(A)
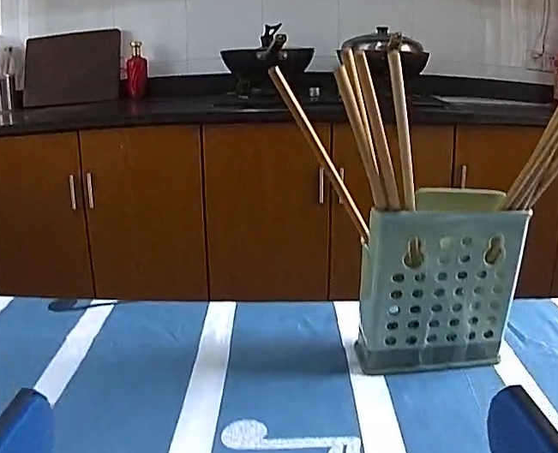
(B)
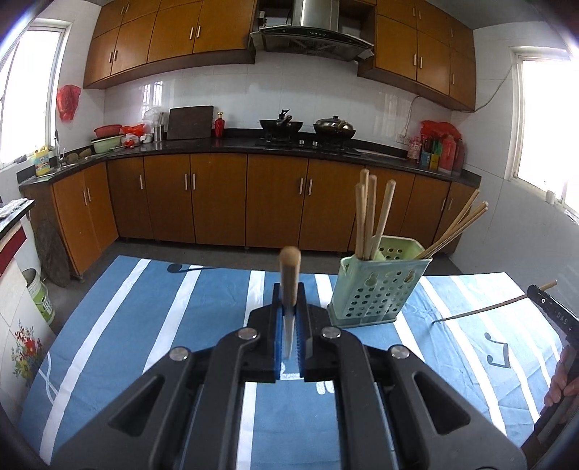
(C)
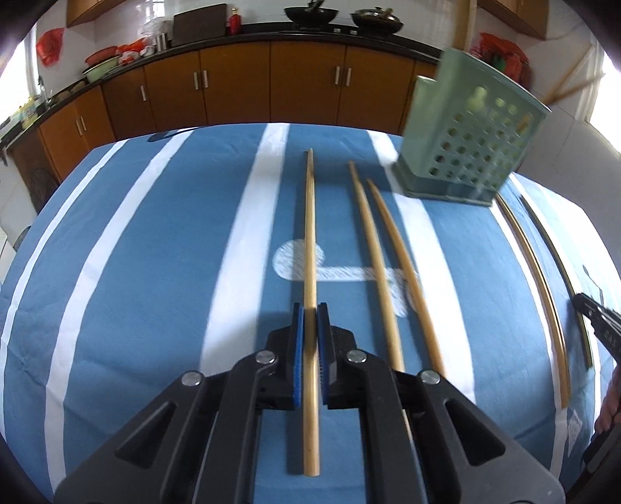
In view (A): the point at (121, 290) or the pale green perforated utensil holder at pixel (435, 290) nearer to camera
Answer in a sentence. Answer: Looking at the point at (121, 290) and the pale green perforated utensil holder at pixel (435, 290), the camera sits closer to the pale green perforated utensil holder at pixel (435, 290).
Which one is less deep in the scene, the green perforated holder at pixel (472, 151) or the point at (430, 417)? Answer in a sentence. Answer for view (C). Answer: Of the green perforated holder at pixel (472, 151) and the point at (430, 417), the camera is closer to the point at (430, 417).
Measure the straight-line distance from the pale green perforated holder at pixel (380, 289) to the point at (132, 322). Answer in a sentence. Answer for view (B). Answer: distance from the pale green perforated holder at pixel (380, 289) to the point at (132, 322) is roughly 39.4 centimeters
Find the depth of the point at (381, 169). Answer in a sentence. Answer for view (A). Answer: Relative to the camera, the point at (381, 169) sits at a depth of 36.1 centimeters.
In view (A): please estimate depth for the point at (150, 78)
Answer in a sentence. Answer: The distance from the camera to the point at (150, 78) is 197.4 centimeters.
